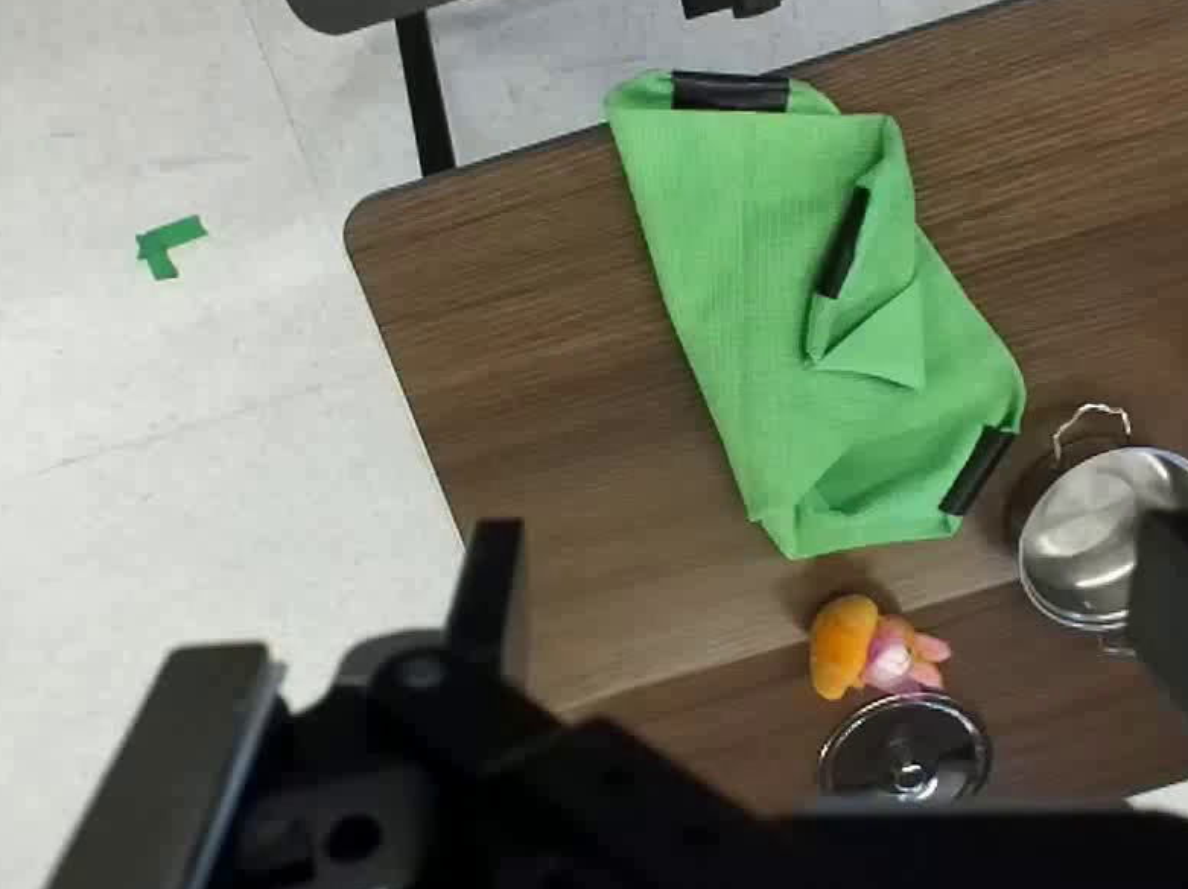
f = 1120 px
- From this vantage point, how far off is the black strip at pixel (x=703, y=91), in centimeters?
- 45.7 cm
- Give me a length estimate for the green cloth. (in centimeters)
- 21.4 cm
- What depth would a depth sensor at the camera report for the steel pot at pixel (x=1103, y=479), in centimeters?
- 55.3 cm
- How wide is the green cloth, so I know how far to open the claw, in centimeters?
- 11.7 cm
